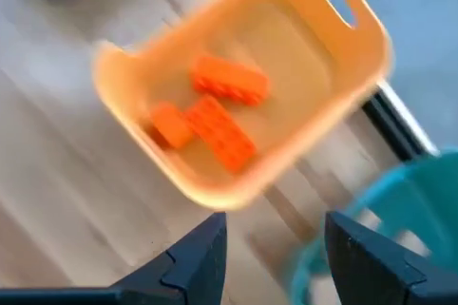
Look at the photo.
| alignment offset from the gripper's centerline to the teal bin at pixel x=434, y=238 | right: 18.9 cm, down: 12.7 cm |
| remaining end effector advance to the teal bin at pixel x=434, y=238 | 18.8 cm |
